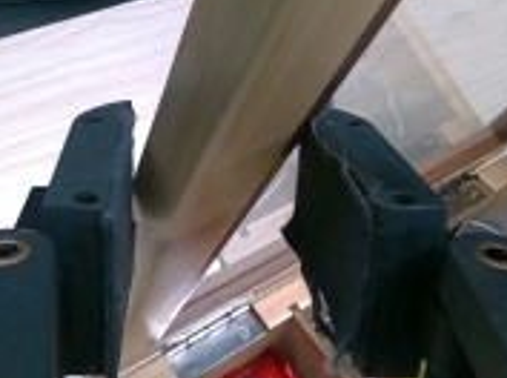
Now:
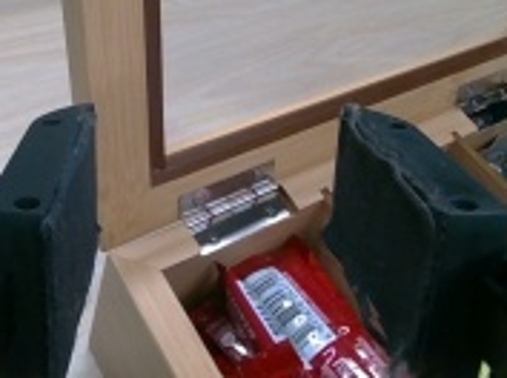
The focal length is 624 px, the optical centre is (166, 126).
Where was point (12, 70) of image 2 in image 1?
[5, 180]
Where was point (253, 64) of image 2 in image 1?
hidden
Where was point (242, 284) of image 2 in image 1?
out of view
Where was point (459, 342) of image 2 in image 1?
on the gripper
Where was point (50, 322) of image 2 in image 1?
on the gripper
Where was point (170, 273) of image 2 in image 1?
out of view
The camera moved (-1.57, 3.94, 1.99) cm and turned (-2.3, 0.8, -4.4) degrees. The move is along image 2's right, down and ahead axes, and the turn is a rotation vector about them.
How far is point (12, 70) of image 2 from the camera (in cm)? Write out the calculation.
In image 1: (5, 180)
Lens distortion: small
Without the rotation = (5, 180) rotated by (2.3, -0.8, 4.4) degrees = (-7, 142)
Parallax in y = 142 - 70 = 72 px
Pixels from centre = 142 - 126 = 16 px
Depth = (focal length * move down - pixels from centre * move ahead) / parallax = (624 * 3.94 - 16 * 1.99) / 72 = (2458.56 - 31.84) / 72 = 2426.72 / 72 = 33.7 cm
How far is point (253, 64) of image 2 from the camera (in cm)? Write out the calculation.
In image 1: hidden, so can't triangulate
Estimated depth ~ 19.7 cm
